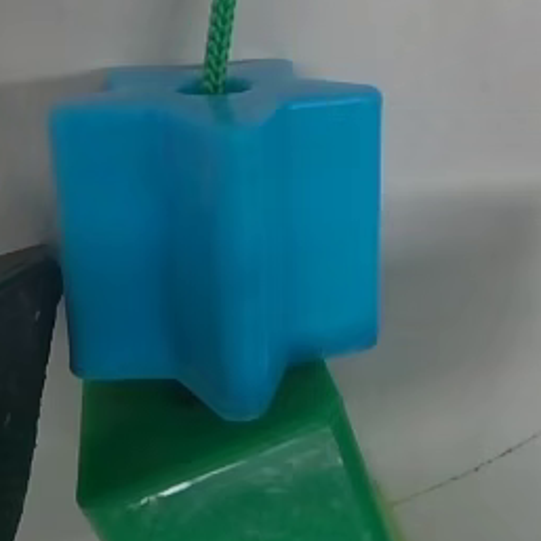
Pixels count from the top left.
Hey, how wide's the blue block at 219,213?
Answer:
roughly 0.033 metres
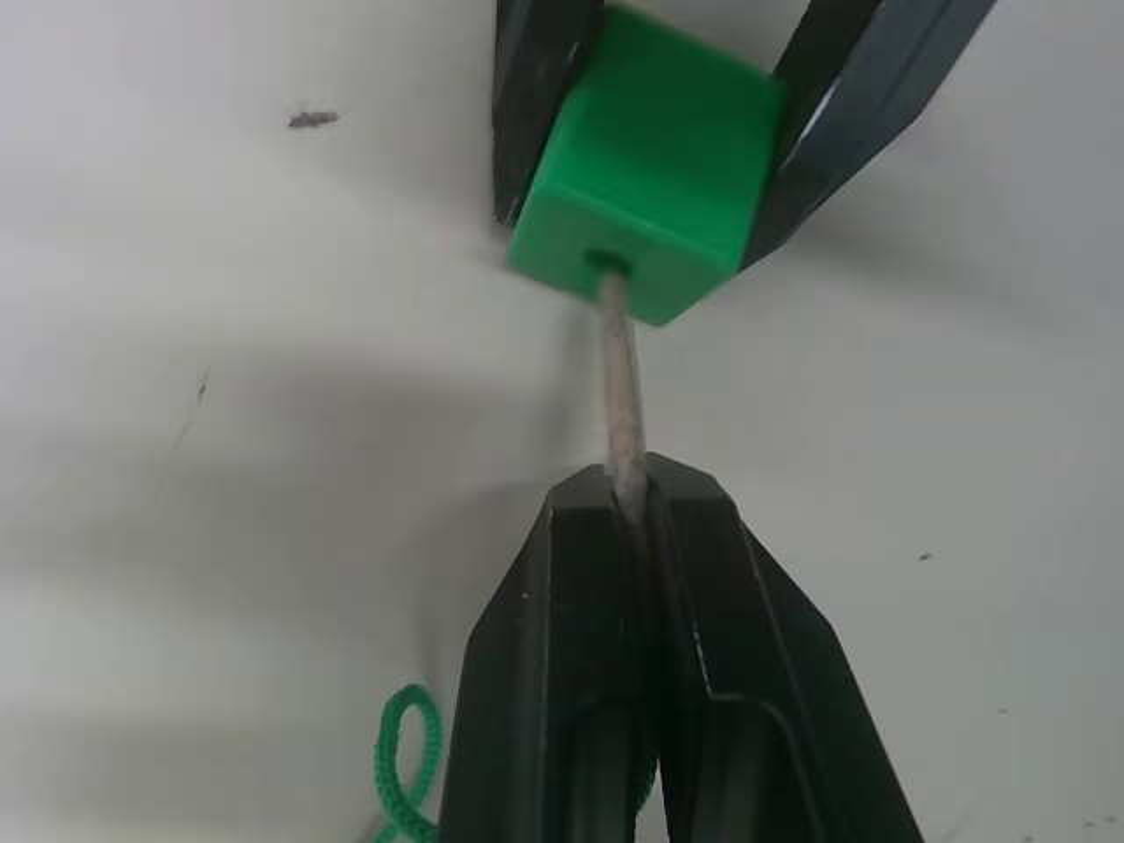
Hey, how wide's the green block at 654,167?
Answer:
roughly 0.028 metres
